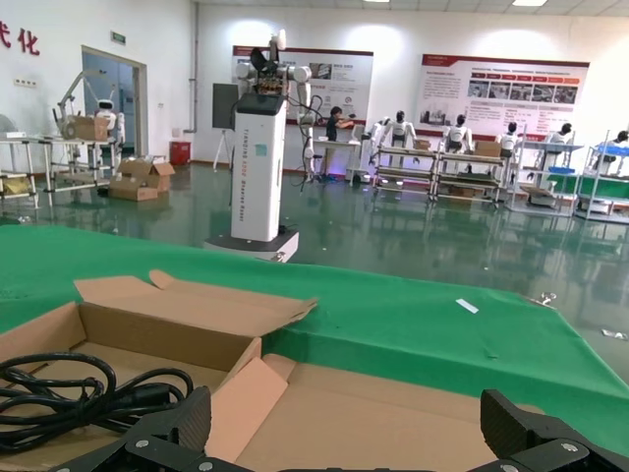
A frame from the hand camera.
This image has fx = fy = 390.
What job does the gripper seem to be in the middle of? Packing or unpacking a cardboard box
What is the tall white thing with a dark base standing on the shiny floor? It looks like a robot with a white column for a body and arms near the top.
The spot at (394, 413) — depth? around 1.3 ft
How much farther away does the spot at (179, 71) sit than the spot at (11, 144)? around 7.9 ft
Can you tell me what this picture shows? A gripper's view of an open cardboard box with a coiled black cord on a green-covered surface, with several robots standing around a large room behind it.
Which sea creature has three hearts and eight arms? An octopus
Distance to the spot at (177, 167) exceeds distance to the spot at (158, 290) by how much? around 20.2 ft
